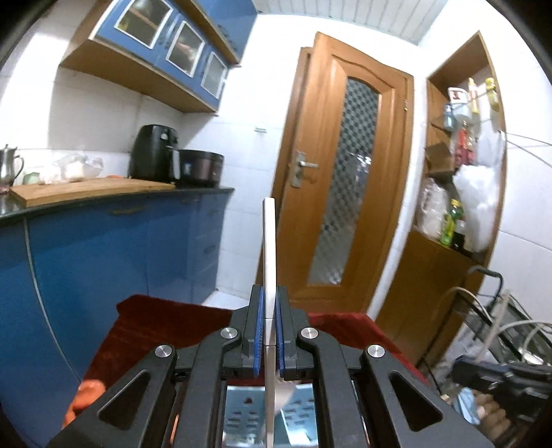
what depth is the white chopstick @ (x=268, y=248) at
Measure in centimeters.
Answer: 12.6 centimeters, roughly.
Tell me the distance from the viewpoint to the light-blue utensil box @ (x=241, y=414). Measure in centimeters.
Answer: Estimated at 16.0 centimeters.
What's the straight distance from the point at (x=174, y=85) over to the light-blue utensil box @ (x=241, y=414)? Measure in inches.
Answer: I'd say 49.0 inches.
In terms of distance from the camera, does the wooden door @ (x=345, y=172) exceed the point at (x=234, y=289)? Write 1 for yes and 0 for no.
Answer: 0
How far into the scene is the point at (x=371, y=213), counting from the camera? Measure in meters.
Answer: Roughly 1.213 meters from the viewpoint.
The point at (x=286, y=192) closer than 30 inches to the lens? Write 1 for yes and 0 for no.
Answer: 0
